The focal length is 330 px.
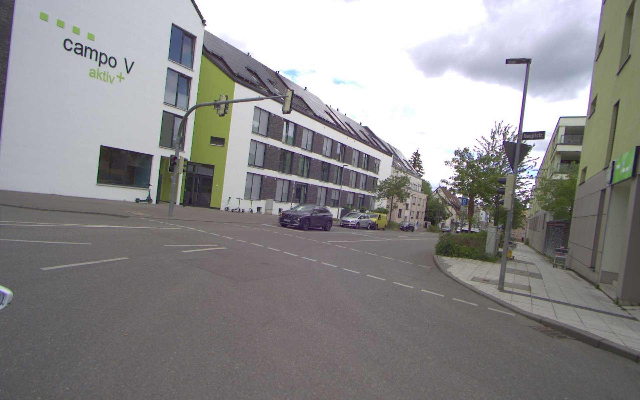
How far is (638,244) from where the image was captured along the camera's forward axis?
27.4 ft

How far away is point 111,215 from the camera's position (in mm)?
14106

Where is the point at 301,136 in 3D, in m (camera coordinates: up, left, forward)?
(7.55, 2.13, 35.72)

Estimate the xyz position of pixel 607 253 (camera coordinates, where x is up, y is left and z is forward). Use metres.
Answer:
(-1.41, -9.44, 10.85)

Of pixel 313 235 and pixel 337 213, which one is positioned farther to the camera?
pixel 337 213

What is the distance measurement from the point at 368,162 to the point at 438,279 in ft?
138

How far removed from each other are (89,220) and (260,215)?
58.1 feet

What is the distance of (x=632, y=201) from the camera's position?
8.78 metres

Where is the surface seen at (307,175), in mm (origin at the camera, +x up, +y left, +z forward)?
(3679, 1625, 37731)

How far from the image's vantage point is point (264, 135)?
31.2 metres

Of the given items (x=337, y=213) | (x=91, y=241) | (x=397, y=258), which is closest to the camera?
(x=91, y=241)

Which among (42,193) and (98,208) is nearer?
(98,208)

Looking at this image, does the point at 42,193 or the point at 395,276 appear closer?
the point at 395,276

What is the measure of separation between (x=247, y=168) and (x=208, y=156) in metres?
3.62

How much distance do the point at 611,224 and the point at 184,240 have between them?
44.3 ft

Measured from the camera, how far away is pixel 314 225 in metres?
21.1

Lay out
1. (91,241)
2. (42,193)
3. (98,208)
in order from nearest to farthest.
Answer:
(91,241), (98,208), (42,193)

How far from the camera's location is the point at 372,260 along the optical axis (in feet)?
36.6

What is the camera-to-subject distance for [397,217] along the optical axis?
58.0 meters

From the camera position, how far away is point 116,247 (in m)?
7.12

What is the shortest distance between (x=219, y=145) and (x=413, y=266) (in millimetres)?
21127

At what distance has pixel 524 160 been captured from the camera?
878cm

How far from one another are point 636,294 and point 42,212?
61.1 feet
